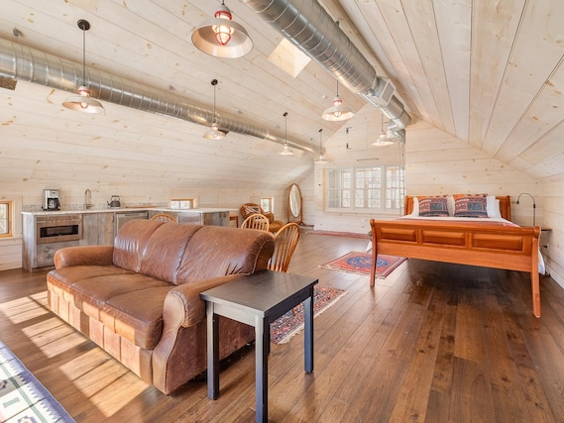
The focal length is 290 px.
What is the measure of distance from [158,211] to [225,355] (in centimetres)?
448

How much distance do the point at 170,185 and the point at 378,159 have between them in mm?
5263

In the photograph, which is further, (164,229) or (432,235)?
(432,235)

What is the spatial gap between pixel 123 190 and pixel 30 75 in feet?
11.0

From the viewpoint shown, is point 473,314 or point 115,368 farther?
point 473,314

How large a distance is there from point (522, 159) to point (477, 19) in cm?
323

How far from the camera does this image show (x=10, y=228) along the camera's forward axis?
431cm

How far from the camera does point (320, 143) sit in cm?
800

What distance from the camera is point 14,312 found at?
2652mm

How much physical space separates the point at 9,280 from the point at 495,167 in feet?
24.9

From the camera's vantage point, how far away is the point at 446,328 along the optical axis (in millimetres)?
2522

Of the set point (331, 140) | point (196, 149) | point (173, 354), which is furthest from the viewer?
point (331, 140)

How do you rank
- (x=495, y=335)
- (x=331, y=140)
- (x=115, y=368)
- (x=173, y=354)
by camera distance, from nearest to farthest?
(x=173, y=354)
(x=115, y=368)
(x=495, y=335)
(x=331, y=140)

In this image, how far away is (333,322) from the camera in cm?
261

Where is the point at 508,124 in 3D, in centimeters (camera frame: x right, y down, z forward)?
(205, -79, 269)

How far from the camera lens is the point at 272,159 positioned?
7.44 m

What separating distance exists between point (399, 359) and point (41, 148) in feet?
16.3

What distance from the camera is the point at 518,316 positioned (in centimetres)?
276

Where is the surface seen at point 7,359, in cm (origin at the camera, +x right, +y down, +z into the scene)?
(-188, 101, 191)

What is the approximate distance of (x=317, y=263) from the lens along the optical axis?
4823mm

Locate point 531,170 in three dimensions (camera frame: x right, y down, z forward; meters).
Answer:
(3.51, -0.58, 4.21)

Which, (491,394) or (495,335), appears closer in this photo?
(491,394)

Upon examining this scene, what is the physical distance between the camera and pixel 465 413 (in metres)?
1.54
